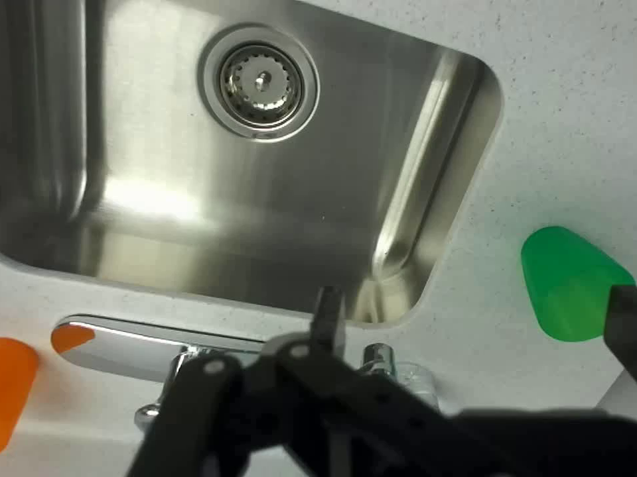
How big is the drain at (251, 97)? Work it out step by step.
Real span ~ 11.4 cm
Edge pixels: (234, 132), (283, 34)
Span in the image = sqrt((283 - 234)**2 + (132 - 34)**2) = 110 px
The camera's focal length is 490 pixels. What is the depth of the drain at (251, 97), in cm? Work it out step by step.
Depth = focal length * real span / span in the image = 490 * 11.4 / 110 = 50.8 cm
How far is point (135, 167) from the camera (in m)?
0.527
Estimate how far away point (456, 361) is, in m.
0.511
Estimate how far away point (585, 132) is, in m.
0.389
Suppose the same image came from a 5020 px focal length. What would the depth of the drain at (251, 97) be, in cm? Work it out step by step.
Depth = focal length * real span / span in the image = 5020 * 11.4 / 110 = 520.3 cm
